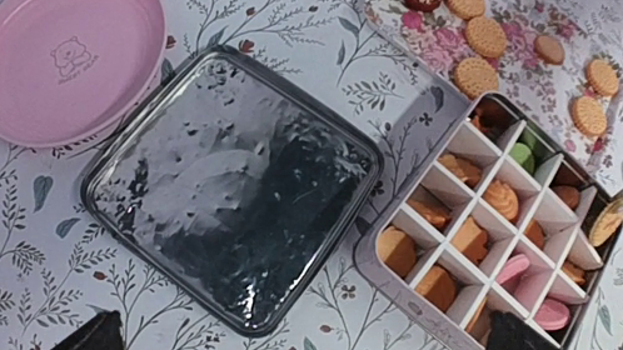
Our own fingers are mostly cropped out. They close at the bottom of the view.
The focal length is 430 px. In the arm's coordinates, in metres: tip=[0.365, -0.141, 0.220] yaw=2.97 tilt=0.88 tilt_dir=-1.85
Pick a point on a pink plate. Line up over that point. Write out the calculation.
Pink plate: at (66, 54)
Spot straight below the gripper: (267, 321)
Error right in the picture ~ -0.195 m
Error up in the picture ~ 0.216 m
Picture right, in the arm's axes = (cos(yaw), sin(yaw)) = (cos(2.97), sin(2.97)) = (-0.985, 0.171)
Picture up, in the arm's axes = (-sin(yaw), cos(yaw)) = (-0.171, -0.985)
Move = error right * picture right + error up * picture up = -0.195 * (-0.985, 0.171) + 0.216 * (-0.171, -0.985) = (0.155, -0.246) m
Target = tip + move = (0.365, -0.141) + (0.155, -0.246) = (0.520, -0.387) m
Length of the move = sqrt(0.155**2 + (-0.246)**2) = 0.291 m
Lined up already (within 0.02 m)? 0.291 >= 0.02, so no
